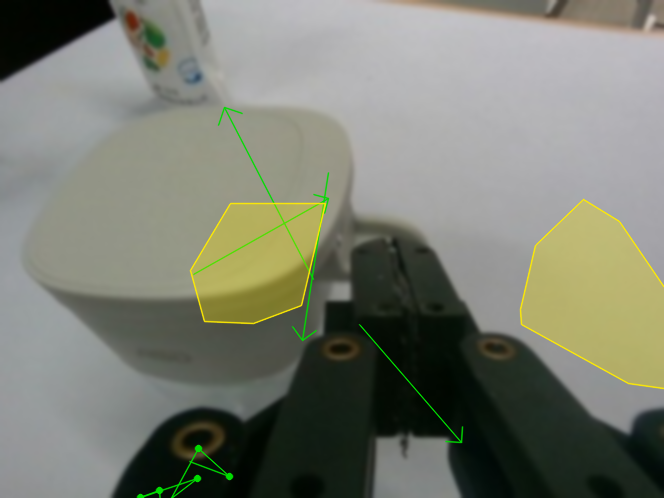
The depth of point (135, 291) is 0.11 m.
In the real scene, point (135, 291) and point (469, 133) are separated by 0.25 m, point to point.
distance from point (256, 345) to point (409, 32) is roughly 0.36 m
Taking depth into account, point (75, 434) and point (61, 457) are 0.01 m apart.
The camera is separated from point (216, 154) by 0.14 m.
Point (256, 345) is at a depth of 0.12 m.
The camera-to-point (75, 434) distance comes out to 0.21 m.
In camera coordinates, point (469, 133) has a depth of 0.30 m.
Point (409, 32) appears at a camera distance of 0.40 m.
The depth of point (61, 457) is 0.20 m.
